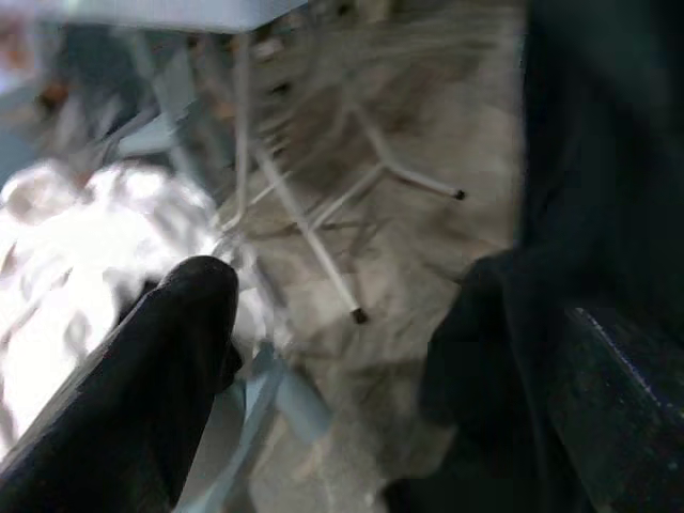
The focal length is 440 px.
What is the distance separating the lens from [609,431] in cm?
7.0

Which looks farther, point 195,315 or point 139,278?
point 139,278

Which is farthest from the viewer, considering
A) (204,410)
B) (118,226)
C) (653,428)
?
(118,226)

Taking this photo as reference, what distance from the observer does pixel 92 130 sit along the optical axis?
4.021 ft

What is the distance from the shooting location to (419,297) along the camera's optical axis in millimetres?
1029

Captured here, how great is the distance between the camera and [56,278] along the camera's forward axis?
0.337m

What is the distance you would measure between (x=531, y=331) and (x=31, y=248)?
465mm

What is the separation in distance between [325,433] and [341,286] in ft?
1.067

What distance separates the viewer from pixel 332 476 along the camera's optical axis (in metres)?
0.804

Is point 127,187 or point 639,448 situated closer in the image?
point 639,448

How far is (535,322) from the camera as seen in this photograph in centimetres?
10.0

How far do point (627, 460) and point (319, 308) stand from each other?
100.0 cm

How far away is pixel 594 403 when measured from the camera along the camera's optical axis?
0.240 ft

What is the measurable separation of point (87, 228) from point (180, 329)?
12.54 inches

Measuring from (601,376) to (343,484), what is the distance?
82.7 centimetres

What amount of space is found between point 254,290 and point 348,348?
59.4 cm

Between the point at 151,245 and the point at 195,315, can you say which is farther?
the point at 151,245

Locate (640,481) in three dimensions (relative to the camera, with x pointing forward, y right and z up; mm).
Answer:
(64, 44, -34)

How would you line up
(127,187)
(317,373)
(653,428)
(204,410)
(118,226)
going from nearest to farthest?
1. (653,428)
2. (204,410)
3. (118,226)
4. (127,187)
5. (317,373)

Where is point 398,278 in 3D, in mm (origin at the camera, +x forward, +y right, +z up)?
(1081, 130, -60)

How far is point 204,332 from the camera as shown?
0.082 metres

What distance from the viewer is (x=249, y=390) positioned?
0.642 metres

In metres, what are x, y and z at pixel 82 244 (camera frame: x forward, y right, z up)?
(0.336, -0.204, 0.008)
